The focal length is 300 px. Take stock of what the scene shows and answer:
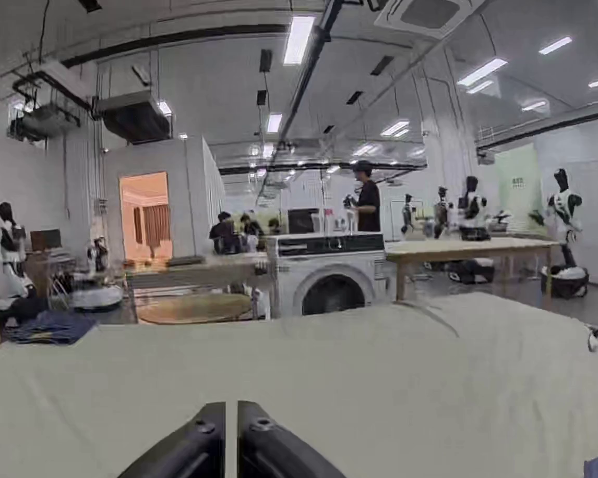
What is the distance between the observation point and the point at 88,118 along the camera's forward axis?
490.3 cm

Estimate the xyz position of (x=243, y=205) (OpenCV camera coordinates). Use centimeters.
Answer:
(-155.8, -96.7, 836.6)

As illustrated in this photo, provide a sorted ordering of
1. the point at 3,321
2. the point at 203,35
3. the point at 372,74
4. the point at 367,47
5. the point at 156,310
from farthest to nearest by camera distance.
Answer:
the point at 372,74 → the point at 367,47 → the point at 203,35 → the point at 3,321 → the point at 156,310

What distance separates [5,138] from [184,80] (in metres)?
4.81

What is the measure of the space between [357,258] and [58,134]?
6.42 metres

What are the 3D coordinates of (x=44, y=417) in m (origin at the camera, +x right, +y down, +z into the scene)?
(-0.439, 0.319, 0.322)

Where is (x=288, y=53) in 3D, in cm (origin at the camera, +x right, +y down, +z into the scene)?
(-1.1, -272.4, 390.4)

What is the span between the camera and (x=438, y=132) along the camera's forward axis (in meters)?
6.32

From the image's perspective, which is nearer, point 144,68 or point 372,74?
point 144,68

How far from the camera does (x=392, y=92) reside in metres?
7.60

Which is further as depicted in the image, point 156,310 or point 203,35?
point 203,35

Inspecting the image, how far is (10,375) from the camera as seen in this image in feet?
1.39

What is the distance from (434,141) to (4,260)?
8.26m

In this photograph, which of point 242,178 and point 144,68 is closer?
point 144,68

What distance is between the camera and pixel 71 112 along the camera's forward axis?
4.43 m

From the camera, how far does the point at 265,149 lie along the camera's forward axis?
8.73m

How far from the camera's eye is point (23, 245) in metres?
2.59

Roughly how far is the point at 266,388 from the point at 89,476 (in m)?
0.37

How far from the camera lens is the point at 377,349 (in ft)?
2.36

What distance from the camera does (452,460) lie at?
0.31 metres

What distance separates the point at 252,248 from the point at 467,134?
6311mm

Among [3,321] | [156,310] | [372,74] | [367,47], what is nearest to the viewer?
[156,310]

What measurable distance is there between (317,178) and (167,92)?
16.046ft
